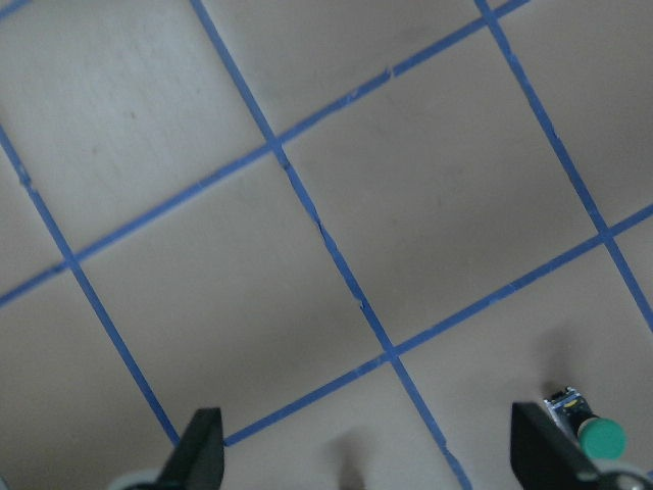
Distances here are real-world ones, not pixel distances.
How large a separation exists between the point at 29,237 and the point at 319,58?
1.144 feet

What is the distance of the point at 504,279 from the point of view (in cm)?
46.6

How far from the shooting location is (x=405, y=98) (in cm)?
46.1

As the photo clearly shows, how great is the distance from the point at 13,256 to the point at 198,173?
21.3cm

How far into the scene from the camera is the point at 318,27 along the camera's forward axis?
46.1 centimetres

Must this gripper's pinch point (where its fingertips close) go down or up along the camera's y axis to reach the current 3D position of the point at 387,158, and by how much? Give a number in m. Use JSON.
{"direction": "up", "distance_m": 0.142}

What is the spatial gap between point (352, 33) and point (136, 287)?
1.097 ft

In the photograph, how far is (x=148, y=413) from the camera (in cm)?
48.8

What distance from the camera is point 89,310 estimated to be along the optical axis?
0.486m

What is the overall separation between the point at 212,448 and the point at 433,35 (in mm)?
435

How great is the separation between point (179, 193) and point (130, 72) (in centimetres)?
13.0

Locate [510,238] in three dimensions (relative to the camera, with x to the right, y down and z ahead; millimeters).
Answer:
(175, -3, 463)

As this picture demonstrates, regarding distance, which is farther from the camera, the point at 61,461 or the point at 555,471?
the point at 61,461

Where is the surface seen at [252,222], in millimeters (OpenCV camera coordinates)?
(-80, -20, 474)

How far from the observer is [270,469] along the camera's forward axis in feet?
1.595

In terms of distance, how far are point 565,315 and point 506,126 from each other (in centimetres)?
19.5

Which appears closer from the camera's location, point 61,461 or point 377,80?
point 377,80

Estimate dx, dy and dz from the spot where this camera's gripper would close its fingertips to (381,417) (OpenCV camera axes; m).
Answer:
(0.038, 0.117, 0.319)

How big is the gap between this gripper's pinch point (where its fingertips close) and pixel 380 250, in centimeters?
31.7

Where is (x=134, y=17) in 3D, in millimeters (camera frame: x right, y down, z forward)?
(-198, -223, 469)

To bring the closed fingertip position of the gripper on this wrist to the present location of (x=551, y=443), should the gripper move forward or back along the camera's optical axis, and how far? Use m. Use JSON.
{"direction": "back", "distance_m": 0.041}

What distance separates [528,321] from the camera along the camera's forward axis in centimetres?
46.7

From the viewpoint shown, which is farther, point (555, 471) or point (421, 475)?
point (421, 475)

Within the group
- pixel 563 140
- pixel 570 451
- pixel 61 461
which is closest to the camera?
pixel 570 451

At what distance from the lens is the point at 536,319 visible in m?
0.466

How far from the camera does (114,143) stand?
476 mm

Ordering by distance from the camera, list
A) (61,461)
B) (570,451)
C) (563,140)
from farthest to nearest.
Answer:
1. (61,461)
2. (563,140)
3. (570,451)
